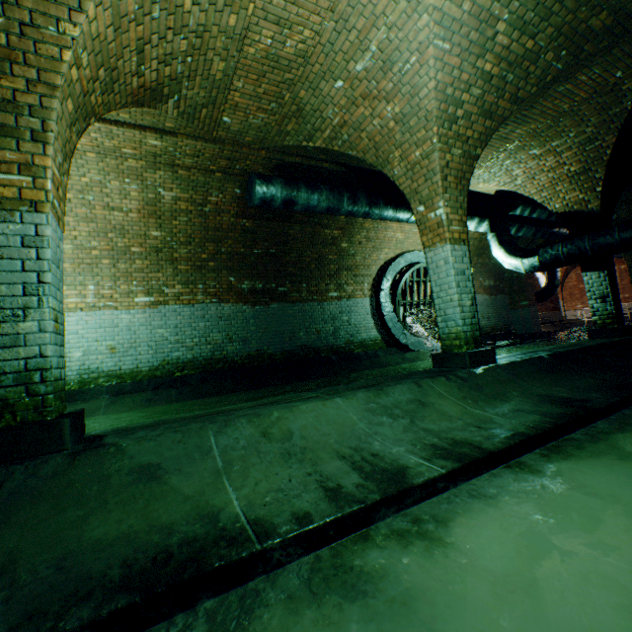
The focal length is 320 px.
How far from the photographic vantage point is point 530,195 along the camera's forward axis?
25.2 feet

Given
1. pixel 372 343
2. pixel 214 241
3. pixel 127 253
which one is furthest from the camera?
pixel 372 343

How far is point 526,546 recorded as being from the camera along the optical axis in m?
1.46

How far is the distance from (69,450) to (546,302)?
1150 inches

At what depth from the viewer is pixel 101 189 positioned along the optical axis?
20.2 ft

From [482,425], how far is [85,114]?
15.7 feet

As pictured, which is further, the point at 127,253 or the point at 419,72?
the point at 127,253

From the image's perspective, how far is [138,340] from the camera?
7.00m

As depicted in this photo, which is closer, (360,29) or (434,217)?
(360,29)

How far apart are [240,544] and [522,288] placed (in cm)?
1484

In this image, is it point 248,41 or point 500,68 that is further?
point 500,68

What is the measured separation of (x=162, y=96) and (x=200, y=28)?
3.23 ft

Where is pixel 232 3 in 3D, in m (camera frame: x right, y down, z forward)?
(-0.90, -3.39, 3.42)

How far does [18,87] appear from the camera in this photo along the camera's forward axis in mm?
2395

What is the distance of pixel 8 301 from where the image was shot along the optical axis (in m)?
2.29

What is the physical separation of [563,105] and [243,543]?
26.6 feet

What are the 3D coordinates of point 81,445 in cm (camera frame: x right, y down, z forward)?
(-177, 98, 239)

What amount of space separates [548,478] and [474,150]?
4.54 meters

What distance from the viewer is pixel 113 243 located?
22.2 ft

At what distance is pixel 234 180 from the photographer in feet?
22.5

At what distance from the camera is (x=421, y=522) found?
5.71ft

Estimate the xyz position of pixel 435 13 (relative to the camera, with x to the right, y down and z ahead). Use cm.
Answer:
(133, -334, 349)

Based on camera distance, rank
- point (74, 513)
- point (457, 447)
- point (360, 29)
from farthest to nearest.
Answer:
1. point (360, 29)
2. point (457, 447)
3. point (74, 513)
